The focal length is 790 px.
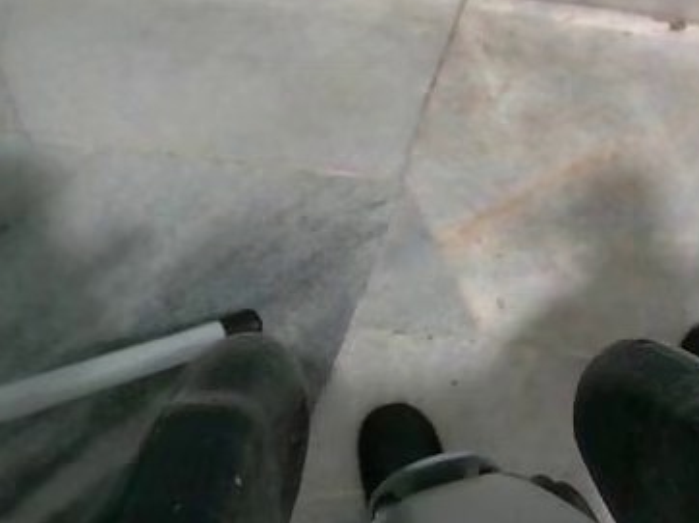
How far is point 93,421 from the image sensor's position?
655 millimetres

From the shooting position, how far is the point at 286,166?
657 mm

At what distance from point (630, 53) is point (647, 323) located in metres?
0.23

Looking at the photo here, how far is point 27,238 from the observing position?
66.4cm

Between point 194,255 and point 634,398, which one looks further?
point 194,255

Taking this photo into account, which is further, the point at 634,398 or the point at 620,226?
the point at 620,226

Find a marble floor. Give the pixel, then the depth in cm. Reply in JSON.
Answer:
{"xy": [638, 174], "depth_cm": 64.6}

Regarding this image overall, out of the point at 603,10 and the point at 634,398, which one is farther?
the point at 603,10

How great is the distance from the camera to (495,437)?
2.104 feet

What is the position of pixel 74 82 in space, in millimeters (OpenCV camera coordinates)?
(-225, -147, 669)

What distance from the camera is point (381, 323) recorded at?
2.125 feet

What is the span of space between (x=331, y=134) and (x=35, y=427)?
34.4 cm

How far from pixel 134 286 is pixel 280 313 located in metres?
0.12

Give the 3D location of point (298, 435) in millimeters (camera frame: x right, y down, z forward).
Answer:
(-6, 20, 91)

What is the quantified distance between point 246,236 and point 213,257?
0.03 m

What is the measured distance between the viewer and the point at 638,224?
64.4 cm

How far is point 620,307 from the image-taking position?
0.64m

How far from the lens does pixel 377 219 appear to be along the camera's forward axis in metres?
0.65
